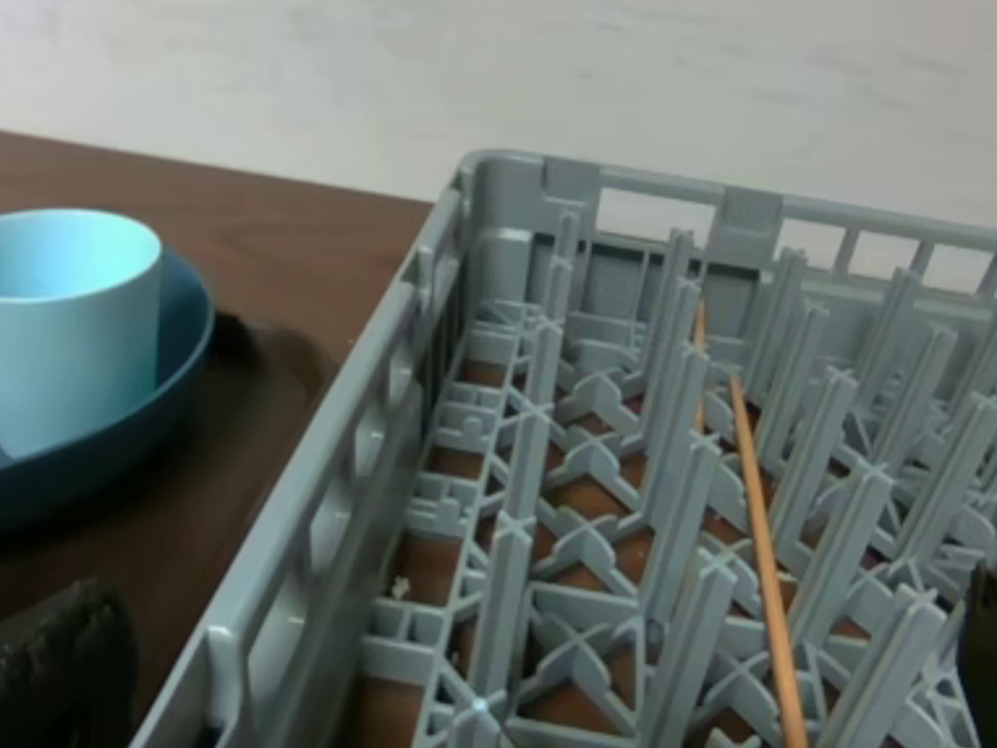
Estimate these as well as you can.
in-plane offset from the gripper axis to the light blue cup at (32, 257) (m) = 0.197 left; 0.039 down
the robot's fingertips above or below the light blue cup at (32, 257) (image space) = below
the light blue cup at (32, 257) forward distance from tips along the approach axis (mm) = 242
